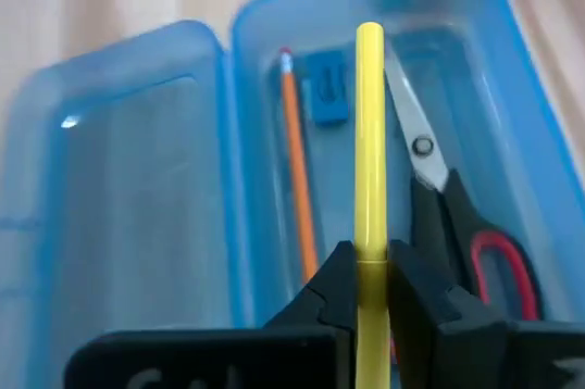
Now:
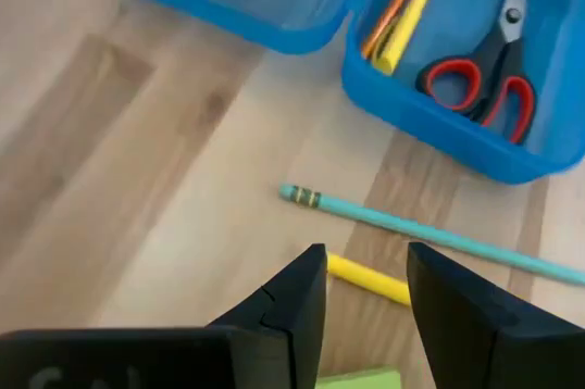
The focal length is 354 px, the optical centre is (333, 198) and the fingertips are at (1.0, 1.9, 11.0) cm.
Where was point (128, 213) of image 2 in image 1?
out of view
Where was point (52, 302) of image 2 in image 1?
out of view
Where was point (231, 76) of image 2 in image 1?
out of view
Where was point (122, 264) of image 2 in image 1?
out of view
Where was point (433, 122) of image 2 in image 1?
out of view
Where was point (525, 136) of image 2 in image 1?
[540, 306]
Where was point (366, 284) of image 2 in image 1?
out of view
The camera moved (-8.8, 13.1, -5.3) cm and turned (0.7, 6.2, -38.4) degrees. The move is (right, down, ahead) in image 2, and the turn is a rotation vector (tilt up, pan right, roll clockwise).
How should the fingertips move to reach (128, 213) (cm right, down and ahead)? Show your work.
Match in image 1: out of view, so can't triangulate
Estimated depth: about 17.1 cm
Right of the camera = (x - centre x) * depth / focal length = (128 - 333) * 17.1 / 354 = -9.9 cm
Down from the camera = (y - centre y) * depth / focal length = (213 - 198) * 17.1 / 354 = 0.7 cm
Offset = (right, down, depth) - fingertips = (-9.9, 0.7, 17.1) - (1.0, 1.9, 11.0) = (-10.9, -1.2, 6.1) cm
Between the fingers? no
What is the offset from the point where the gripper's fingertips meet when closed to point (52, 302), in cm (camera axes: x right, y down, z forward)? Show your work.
Match in image 1: out of view, so can't triangulate
Estimated depth: about 15.5 cm
Right of the camera: about -12.5 cm
Down from the camera: about 4.6 cm
Offset = (right, down, depth) - fingertips = (-12.5, 4.6, 15.5) - (1.0, 1.9, 11.0) = (-13.5, 2.7, 4.5) cm
Between the fingers? no
